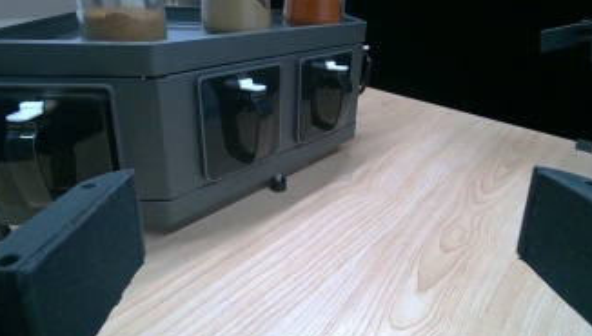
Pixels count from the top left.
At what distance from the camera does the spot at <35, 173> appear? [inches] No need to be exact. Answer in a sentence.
From the viewpoint of this photo, the spot at <35, 173> is 10 inches away.
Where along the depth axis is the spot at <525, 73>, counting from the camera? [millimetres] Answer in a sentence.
From the viewpoint of this photo, the spot at <525, 73> is 966 millimetres away.
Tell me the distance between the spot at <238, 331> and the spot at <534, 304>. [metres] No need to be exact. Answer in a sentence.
The real-world distance between the spot at <238, 331> and the spot at <534, 304> is approximately 0.21 metres.
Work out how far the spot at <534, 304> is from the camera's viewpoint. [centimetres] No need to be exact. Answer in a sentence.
The spot at <534, 304> has a depth from the camera of 29 centimetres.
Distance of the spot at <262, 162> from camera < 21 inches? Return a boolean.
True
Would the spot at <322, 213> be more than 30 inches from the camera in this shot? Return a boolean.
False
